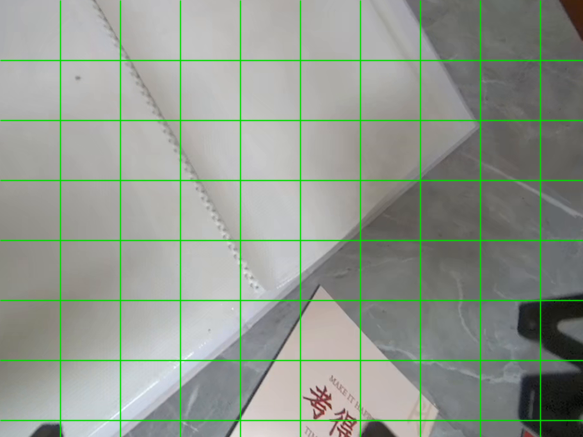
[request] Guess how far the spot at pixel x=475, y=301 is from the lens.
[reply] 295 millimetres.
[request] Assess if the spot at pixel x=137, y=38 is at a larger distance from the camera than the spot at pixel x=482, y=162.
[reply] No.
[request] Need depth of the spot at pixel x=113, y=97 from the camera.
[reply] 178 millimetres.
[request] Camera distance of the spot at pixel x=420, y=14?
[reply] 334 millimetres.
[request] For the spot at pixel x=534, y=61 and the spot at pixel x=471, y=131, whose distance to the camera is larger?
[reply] The spot at pixel x=534, y=61.
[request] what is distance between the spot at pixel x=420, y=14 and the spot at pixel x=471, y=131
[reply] 88 millimetres.
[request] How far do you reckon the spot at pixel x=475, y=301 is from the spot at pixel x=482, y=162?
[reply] 95 millimetres.
